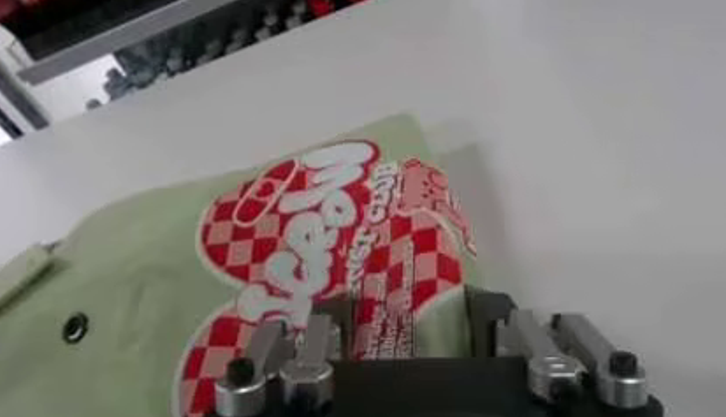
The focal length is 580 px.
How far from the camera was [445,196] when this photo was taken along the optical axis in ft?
0.802

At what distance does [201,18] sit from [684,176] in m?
1.297

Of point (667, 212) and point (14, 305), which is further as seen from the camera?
point (14, 305)

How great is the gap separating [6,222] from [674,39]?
510 mm

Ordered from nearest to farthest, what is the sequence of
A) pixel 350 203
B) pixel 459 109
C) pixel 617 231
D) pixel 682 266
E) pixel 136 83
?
pixel 682 266, pixel 617 231, pixel 350 203, pixel 459 109, pixel 136 83

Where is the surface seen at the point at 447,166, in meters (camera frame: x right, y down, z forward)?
(0.046, -0.023, 0.309)

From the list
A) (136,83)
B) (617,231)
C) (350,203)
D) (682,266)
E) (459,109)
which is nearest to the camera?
(682,266)

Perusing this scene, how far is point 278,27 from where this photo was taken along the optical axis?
1206 mm

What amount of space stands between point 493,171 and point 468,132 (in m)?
0.038

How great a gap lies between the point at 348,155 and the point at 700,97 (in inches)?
6.74

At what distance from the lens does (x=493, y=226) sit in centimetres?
26.7

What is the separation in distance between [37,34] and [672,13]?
121.0 cm

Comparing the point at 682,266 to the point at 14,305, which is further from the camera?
the point at 14,305

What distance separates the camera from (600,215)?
244 millimetres

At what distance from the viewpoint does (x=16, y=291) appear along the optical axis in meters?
0.352

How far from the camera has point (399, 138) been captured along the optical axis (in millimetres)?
295

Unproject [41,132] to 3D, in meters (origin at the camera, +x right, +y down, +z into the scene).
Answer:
(-0.330, -0.078, 0.615)

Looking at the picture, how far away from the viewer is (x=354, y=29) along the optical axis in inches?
18.63

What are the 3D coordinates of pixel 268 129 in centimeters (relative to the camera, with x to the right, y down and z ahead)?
(-6.7, -5.7, 42.0)

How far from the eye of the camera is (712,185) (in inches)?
9.00

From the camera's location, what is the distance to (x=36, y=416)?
0.904 ft

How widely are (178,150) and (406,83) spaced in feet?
0.624
